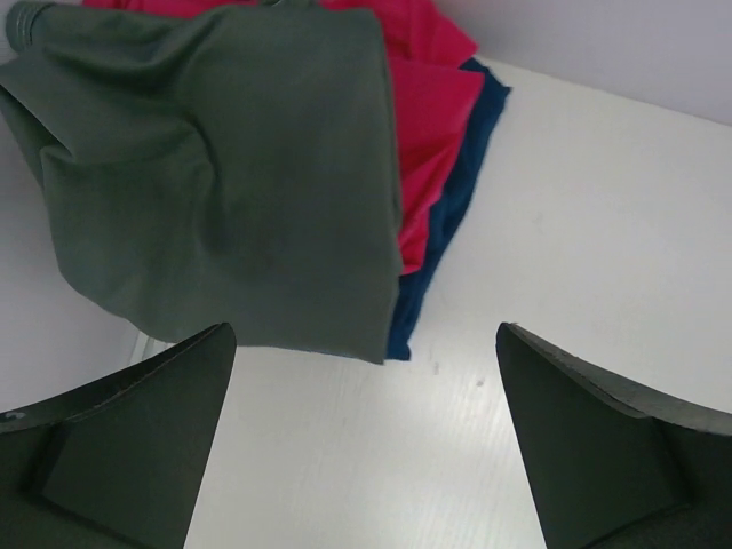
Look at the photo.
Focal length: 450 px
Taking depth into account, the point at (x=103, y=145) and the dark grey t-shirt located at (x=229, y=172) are 6 centimeters apart.
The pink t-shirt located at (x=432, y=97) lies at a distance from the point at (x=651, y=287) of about 23 centimeters.
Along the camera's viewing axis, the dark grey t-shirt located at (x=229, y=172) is 25 centimeters out.
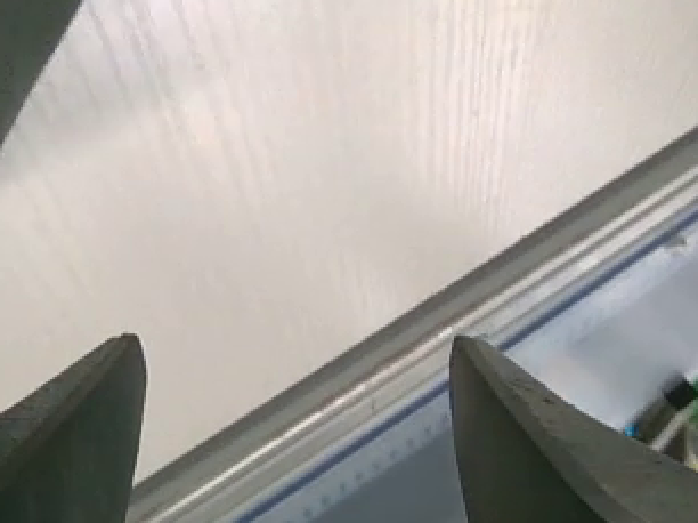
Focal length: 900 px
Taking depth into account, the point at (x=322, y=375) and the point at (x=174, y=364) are 9 centimeters apart.
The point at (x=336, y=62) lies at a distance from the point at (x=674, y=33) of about 15 centimeters.
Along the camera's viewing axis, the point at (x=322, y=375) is 34 centimeters out.
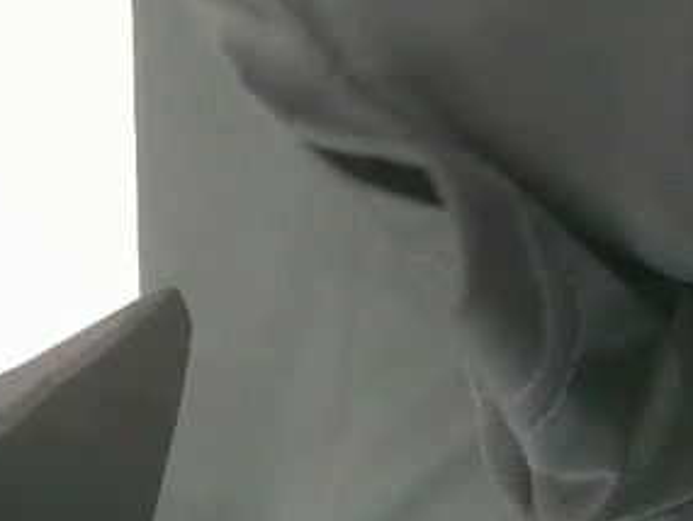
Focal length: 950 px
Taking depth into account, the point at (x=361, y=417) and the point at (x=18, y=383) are 10 centimeters apart.
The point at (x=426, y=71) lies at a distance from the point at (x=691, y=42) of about 5 centimeters.
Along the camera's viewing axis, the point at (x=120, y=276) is 24 centimeters out.
